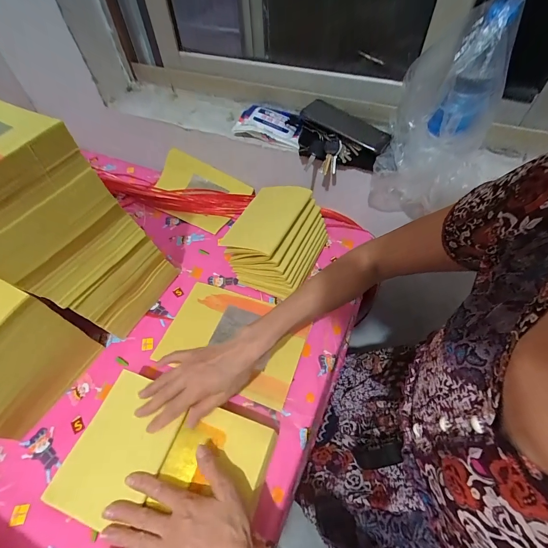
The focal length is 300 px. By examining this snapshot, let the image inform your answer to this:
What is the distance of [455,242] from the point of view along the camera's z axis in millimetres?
307

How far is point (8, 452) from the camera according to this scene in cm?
41.9

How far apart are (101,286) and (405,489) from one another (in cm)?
51.4

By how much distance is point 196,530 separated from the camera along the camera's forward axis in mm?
301

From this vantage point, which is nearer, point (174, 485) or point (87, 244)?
point (174, 485)

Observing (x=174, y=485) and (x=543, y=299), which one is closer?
(x=543, y=299)

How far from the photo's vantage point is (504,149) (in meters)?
0.52

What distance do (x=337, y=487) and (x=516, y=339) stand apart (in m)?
0.44

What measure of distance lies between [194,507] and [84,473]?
0.16 m

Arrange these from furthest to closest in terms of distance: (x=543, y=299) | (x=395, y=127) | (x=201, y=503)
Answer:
1. (x=395, y=127)
2. (x=201, y=503)
3. (x=543, y=299)

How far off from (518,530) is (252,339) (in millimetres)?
286

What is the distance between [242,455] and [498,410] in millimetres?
282

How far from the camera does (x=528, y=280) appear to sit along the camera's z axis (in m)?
0.23

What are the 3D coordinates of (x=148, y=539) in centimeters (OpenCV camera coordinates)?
(-13.2, 27.9, 31.2)

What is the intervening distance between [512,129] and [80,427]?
2.728 ft

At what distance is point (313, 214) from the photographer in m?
0.53

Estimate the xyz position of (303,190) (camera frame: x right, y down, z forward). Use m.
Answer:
(0.054, -0.152, 0.542)

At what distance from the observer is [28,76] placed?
2.628 feet

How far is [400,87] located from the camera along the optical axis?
49.4 centimetres

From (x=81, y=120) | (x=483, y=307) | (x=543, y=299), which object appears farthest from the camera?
(x=81, y=120)

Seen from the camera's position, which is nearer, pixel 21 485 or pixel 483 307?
pixel 483 307

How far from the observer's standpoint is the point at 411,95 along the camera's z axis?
0.48 meters

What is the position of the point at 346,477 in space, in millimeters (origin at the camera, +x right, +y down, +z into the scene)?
(121, 340, 495)
